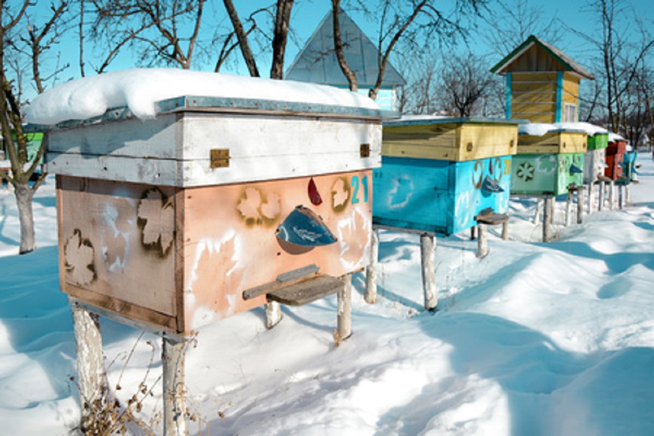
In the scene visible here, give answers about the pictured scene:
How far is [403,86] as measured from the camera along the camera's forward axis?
19.2m

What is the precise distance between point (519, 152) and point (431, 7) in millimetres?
2744

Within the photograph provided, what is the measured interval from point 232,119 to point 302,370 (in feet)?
6.81

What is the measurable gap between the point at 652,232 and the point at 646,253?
2080 millimetres

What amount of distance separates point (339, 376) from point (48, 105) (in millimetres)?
2508

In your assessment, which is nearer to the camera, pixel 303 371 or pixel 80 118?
pixel 80 118

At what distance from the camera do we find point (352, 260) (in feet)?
13.3

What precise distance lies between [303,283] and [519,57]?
12658 mm

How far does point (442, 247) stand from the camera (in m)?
8.39

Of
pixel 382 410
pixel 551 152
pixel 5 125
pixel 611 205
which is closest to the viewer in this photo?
pixel 382 410

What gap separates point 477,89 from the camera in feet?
68.4

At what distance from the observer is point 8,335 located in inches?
190

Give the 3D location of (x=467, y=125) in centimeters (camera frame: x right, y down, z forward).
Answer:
(130, -86, 520)

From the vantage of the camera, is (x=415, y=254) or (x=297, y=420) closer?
(x=297, y=420)

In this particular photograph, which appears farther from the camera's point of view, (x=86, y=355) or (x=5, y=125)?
(x=5, y=125)

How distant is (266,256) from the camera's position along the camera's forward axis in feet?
10.7

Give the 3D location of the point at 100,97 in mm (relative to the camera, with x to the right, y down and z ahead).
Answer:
(-1122, -598, 2773)

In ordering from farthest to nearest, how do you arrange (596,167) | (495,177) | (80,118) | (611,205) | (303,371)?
(611,205), (596,167), (495,177), (303,371), (80,118)

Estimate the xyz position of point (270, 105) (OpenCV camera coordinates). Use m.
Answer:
(-0.29, -0.58, 2.89)

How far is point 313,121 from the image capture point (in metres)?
3.38

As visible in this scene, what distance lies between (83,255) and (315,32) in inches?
667

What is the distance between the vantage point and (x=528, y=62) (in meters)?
14.2

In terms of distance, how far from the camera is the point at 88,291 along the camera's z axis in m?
3.35
